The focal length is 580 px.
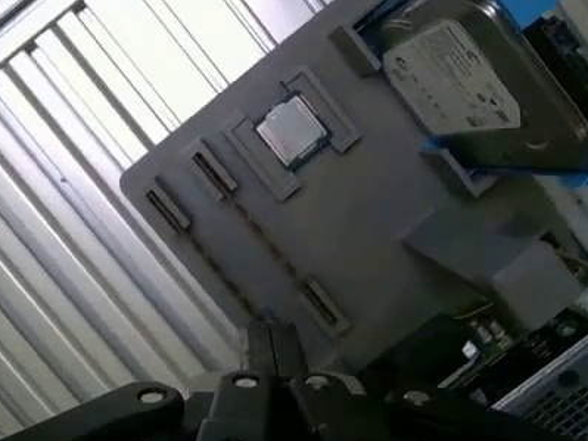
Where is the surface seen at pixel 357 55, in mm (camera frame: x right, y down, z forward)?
(36, -95, 336)

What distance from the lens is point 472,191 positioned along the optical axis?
344 mm

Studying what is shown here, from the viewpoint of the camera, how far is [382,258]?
1.249ft

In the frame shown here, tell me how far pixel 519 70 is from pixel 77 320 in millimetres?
294

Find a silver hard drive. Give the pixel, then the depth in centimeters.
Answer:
(478, 86), 27.1 centimeters

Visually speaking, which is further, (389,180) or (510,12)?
(389,180)

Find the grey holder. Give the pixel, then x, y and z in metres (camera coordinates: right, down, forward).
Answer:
(373, 211), at (0.049, -0.006, 0.376)

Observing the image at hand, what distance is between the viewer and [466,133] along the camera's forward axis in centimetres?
32.0

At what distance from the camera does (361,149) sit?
36.9 cm

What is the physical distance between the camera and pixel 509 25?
0.223 m

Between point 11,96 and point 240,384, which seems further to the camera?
point 11,96

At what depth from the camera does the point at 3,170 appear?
13.78 inches

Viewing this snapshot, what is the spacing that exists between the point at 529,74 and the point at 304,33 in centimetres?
16.0

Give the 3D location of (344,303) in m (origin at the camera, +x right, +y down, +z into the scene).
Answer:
(0.031, 0.052, 0.381)

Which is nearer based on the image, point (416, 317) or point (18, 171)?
point (18, 171)

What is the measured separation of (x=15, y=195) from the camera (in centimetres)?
35.3

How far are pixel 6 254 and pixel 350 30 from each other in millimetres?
253

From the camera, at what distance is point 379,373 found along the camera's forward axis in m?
0.349

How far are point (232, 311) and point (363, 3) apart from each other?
0.209 metres
